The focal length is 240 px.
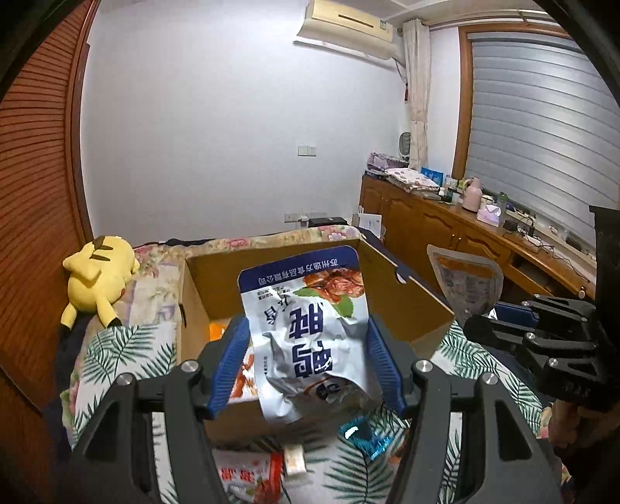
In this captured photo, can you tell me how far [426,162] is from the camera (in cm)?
182.6

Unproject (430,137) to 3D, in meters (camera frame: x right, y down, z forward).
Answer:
(1.101, -1.078, 1.745)

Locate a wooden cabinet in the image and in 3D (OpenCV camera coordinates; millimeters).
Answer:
[446, 228], at (919, -193, 1393)

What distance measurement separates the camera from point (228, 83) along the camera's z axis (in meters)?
1.376

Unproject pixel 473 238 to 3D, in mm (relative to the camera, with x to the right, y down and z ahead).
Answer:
(999, -114, 1191)

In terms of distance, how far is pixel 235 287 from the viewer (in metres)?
0.371

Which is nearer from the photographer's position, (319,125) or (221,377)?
(221,377)

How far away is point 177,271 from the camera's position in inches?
37.84

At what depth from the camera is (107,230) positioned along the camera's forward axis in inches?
58.74

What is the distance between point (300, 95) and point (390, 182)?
41.69 inches

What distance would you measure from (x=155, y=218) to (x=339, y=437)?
78.81 inches

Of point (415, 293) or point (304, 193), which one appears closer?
point (415, 293)

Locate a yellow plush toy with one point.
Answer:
(97, 278)

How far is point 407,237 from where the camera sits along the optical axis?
1.775 metres

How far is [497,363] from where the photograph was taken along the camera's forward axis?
0.307m

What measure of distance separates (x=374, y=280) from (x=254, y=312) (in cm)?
30.7

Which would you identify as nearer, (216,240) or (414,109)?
(216,240)

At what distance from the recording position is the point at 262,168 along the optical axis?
184.0 centimetres

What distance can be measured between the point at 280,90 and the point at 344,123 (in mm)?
652

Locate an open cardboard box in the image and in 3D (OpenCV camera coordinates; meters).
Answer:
[226,284], at (-0.131, 0.043, 0.363)
